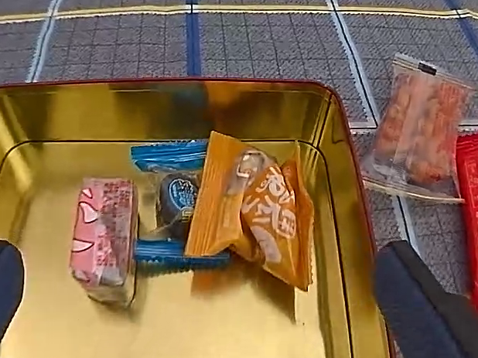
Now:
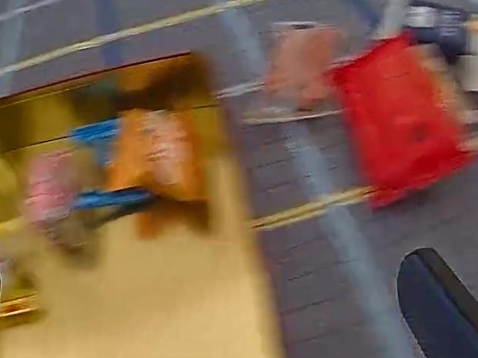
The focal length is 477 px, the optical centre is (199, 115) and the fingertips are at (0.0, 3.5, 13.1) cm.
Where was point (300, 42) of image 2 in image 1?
[424, 91]
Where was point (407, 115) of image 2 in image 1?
out of view
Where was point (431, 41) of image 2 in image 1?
out of view
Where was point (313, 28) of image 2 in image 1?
[438, 76]
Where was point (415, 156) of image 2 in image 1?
out of view
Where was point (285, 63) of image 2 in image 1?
[404, 114]
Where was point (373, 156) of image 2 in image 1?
out of view
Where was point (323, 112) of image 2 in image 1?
[440, 195]
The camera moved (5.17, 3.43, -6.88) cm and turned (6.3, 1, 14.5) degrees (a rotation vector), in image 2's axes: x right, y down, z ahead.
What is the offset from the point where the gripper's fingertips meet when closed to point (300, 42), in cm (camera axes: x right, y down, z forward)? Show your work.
Same point in image 1: (424, 91)
Lens distortion: too large to triangulate
Depth by eye ≈ 33.0 cm
Right of the camera ≈ 7.1 cm
Down from the camera ≈ -5.2 cm
From the fingertips = (right, down, depth) - fingertips = (7.1, -5.2, 33.0) - (0.0, 3.5, 13.1) = (7.1, -8.7, 19.9) cm
If I closed now, would that point be between the fingertips? no
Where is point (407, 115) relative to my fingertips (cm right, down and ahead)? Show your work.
Same point in image 1: out of view, so can't triangulate
Depth by eye ≈ 25.6 cm
Right of the camera ≈ 12.0 cm
Down from the camera ≈ 0.0 cm
From the fingertips = (right, down, depth) - fingertips = (12.0, 0.0, 25.6) - (0.0, 3.5, 13.1) = (12.0, -3.5, 12.5) cm
If I closed now, would that point be between the fingertips? no
